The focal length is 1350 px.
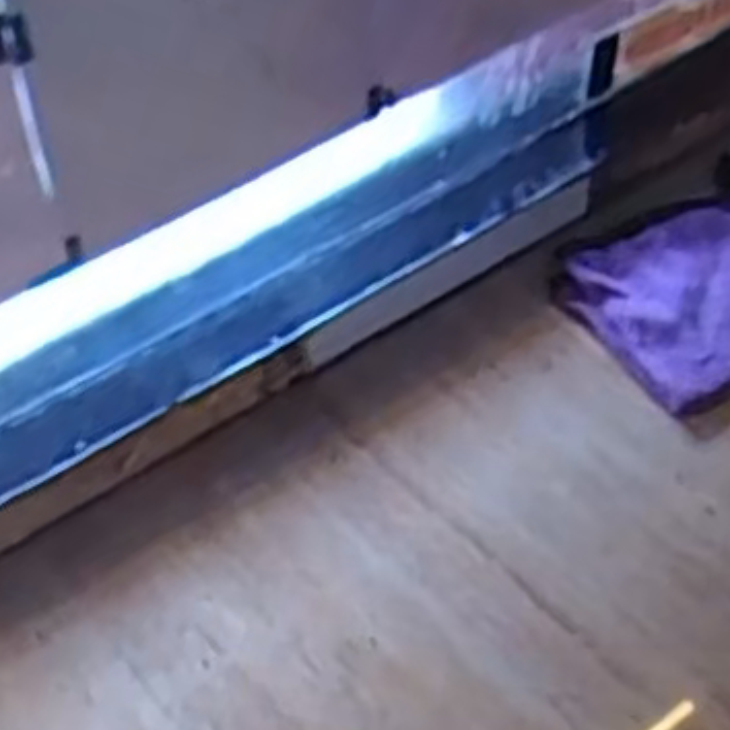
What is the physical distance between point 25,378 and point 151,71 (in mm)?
184

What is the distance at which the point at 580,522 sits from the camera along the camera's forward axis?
73.9 cm

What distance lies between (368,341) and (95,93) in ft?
0.819

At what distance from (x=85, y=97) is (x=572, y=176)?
13.21 inches

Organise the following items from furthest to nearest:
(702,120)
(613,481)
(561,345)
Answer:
1. (702,120)
2. (561,345)
3. (613,481)

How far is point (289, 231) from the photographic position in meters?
0.822

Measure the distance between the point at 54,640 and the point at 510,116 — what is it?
0.436m

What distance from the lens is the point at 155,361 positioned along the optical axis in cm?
77.5

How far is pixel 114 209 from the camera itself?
71.0 centimetres

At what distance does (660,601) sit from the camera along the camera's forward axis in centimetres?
70.8

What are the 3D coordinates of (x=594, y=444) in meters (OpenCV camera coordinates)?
(0.132, 0.046, 0.775)

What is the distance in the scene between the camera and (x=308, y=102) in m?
0.744

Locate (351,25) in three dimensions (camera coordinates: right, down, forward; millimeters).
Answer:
(-7, -187, 763)

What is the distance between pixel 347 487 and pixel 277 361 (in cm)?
9.3

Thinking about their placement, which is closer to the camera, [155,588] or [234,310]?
[155,588]

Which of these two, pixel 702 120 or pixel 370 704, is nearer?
pixel 370 704

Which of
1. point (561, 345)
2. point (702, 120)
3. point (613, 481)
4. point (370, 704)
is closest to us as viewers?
point (370, 704)

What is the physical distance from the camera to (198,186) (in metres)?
0.732

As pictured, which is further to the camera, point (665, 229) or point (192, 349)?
point (665, 229)

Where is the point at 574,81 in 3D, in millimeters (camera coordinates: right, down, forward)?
(137, -185, 901)

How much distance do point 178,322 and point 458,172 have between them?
0.717ft

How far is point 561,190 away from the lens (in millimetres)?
872

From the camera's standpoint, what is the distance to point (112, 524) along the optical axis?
78.7 centimetres
